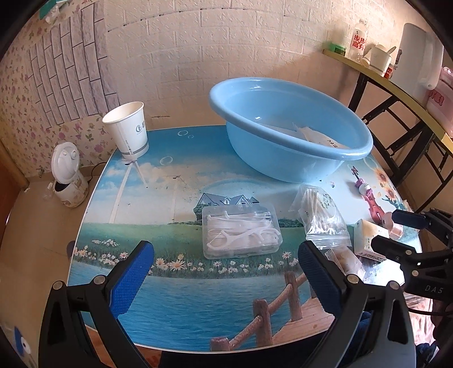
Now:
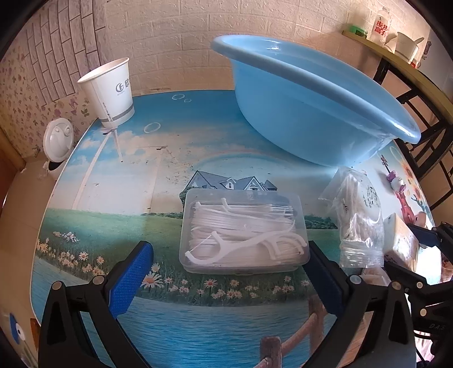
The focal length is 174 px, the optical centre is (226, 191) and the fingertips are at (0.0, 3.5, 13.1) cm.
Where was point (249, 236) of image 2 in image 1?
[243, 231]
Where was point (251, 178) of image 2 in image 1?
[241, 196]
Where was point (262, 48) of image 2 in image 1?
[247, 89]
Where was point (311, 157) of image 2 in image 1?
[283, 178]
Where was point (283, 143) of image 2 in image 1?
[263, 170]
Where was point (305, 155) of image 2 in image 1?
[279, 177]
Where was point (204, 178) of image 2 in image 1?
[209, 198]
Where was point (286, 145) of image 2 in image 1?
[265, 171]
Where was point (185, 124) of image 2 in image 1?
[192, 158]
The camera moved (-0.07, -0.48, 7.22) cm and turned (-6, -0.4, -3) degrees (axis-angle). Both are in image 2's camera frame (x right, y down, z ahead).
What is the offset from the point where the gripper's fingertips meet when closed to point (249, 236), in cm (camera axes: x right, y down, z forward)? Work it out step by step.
Match in image 1: (243, 231)
Lens distortion: small
With the camera's turn undone = (243, 231) rotated by (6, 0.4, 3) degrees = (242, 213)
Disparity in y = 213 − 236 = -23 px
Pixels from centre = 213 − 191 = 22 px
Depth = (focal length × move down − pixels from centre × move ahead) ÷ disparity = (174 × (-0.48) − 22 × 7.22) ÷ (-23) = (-83.52 − 158.84) ÷ (-23) = -242.36 ÷ (-23) = 10.5 cm
Right of the camera = (x − centre x) × depth ÷ focal length = (249 − 226) × 10.5 ÷ 174 = 1.4 cm
Down from the camera = (y − centre y) × depth ÷ focal length = (236 − 191) × 10.5 ÷ 174 = 2.7 cm
Offset = (right, down, depth) − fingertips = (1.4, 2.7, 10.5) − (0.0, 3.5, 13.1) = (1.4, -0.8, -2.6) cm
Between the fingers? maybe
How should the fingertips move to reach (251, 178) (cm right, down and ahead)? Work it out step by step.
Match in image 1: (241, 196)
Lens distortion: small
With the camera's turn undone = (241, 196) rotated by (6, 0.4, 3) degrees = (242, 179)
Disparity in x = 242 − 251 = -9 px, too small to triangulate
Depth ≈ 15.1 cm
Right of the camera = (x − centre x) × depth ÷ focal length = (251 − 226) × 15.1 ÷ 174 = 2.2 cm
Down from the camera = (y − centre y) × depth ÷ focal length = (178 − 191) × 15.1 ÷ 174 = -1.1 cm
Offset = (right, down, depth) − fingertips = (2.2, -1.1, 15.1) − (0.0, 3.5, 13.1) = (2.2, -4.6, 2.0) cm
Between the fingers? no
